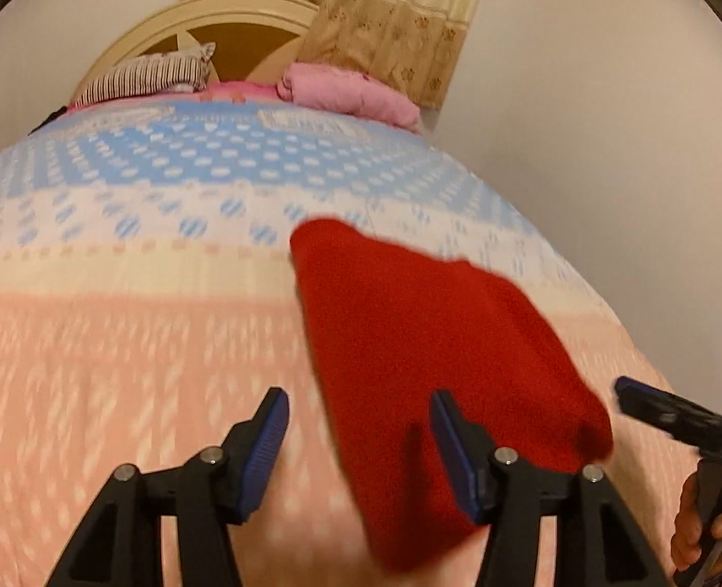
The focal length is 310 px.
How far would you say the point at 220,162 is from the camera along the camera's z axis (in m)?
0.439

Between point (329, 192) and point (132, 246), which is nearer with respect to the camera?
point (132, 246)

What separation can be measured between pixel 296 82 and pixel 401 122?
1.433 feet

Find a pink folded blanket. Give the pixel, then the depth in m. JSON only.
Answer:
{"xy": [350, 92], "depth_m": 0.989}

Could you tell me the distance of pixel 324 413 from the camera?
182mm

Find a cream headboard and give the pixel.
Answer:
(202, 28)

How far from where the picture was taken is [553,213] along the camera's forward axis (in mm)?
1361

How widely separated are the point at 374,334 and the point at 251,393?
89 millimetres

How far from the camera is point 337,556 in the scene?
0.383 feet

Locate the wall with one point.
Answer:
(645, 170)

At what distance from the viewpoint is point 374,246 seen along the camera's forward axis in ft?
0.942

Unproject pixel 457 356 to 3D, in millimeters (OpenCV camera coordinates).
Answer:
(66, 42, 203)

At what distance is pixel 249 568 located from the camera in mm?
98

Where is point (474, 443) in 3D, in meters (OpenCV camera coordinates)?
(0.036, 0.046, 0.085)

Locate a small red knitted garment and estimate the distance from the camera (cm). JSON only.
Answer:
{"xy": [431, 360], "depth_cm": 19.8}

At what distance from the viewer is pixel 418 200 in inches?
20.33

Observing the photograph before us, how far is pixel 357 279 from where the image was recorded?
0.793ft

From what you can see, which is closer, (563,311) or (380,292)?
(380,292)

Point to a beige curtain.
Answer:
(395, 28)

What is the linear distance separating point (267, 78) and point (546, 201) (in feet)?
5.018

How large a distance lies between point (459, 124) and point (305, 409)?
6.438 feet

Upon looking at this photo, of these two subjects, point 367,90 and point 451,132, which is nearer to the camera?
point 367,90

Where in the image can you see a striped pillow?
(151, 76)
